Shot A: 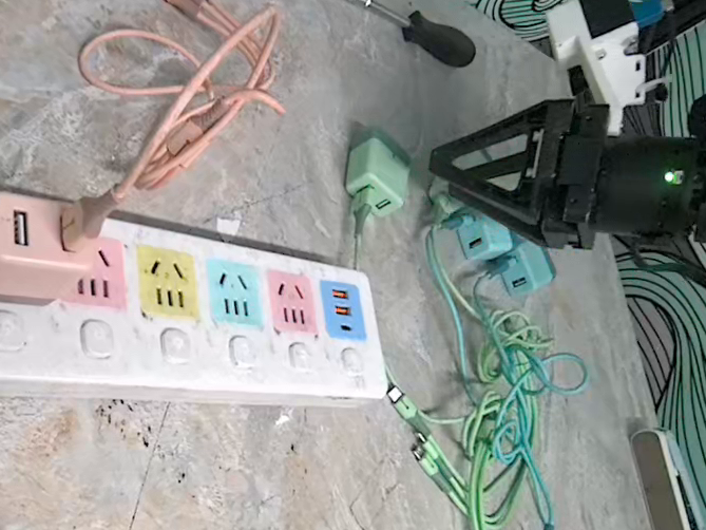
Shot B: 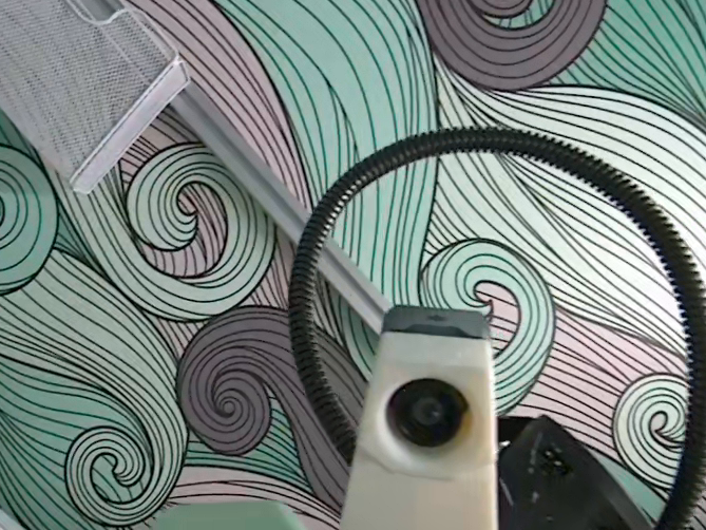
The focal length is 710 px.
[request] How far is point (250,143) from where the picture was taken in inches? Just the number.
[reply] 28.9
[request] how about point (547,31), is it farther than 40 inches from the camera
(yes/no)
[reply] No.
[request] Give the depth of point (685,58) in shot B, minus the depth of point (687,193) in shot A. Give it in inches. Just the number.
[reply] 12.1
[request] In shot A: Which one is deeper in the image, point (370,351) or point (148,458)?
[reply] point (370,351)
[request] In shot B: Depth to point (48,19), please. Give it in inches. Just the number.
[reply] 25.0
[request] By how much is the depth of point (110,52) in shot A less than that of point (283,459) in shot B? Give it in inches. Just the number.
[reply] 13.4
